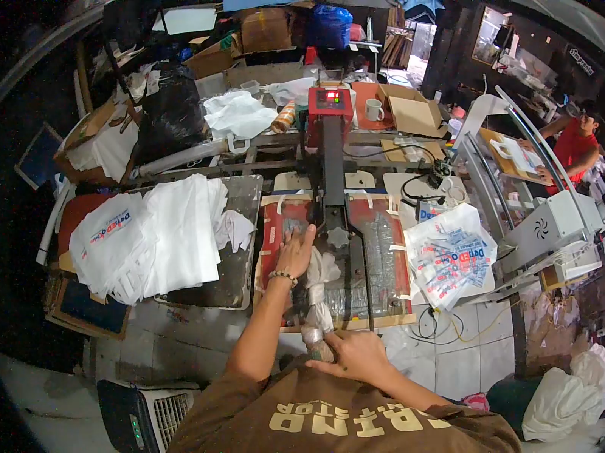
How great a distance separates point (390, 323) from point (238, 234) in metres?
0.562

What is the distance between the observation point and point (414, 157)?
93.3cm

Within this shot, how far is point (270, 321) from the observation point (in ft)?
1.375

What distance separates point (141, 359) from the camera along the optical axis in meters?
1.194

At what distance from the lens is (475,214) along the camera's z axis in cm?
74.9

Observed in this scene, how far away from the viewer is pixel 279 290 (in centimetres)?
44.8

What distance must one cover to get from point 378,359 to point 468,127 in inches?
52.66

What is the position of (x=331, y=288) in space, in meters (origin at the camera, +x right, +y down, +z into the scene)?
(0.068, 0.149, 0.545)

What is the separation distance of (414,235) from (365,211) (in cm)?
25.0

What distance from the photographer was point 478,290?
2.058 feet

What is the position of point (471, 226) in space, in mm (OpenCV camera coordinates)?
(661, -1, 738)

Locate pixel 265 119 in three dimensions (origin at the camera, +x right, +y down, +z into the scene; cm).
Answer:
(-19.6, -54.1, 108.1)

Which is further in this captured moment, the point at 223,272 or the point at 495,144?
the point at 495,144

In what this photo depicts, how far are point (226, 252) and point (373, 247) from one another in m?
0.495

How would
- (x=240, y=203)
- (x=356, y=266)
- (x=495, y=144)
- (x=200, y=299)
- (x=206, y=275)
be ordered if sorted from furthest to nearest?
(x=495, y=144), (x=240, y=203), (x=200, y=299), (x=206, y=275), (x=356, y=266)

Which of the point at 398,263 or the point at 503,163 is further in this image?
the point at 503,163

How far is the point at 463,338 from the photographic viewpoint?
3.744 ft

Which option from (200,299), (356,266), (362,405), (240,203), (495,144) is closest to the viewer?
(362,405)

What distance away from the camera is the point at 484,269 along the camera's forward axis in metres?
0.641

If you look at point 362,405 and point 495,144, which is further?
point 495,144

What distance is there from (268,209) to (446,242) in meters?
0.624

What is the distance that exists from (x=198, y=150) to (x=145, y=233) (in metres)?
0.479

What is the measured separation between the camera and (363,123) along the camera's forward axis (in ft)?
3.473
